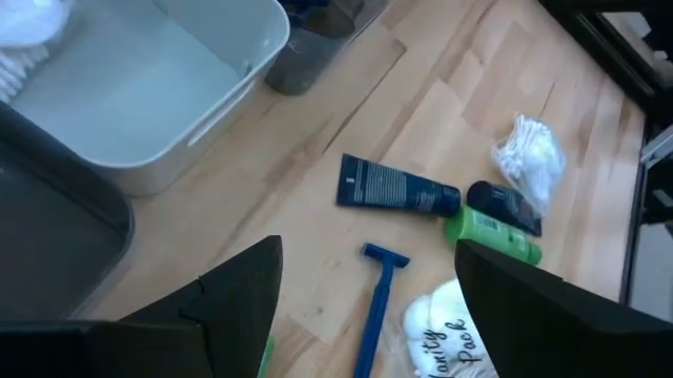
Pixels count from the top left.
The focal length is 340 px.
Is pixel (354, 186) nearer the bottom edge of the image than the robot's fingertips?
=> Nope.
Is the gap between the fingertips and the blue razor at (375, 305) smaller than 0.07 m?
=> Nope.
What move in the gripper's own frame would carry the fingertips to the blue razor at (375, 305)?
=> Right by 0.016 m, down by 0.107 m and forward by 0.108 m.
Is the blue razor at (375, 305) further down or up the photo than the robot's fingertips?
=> Down.
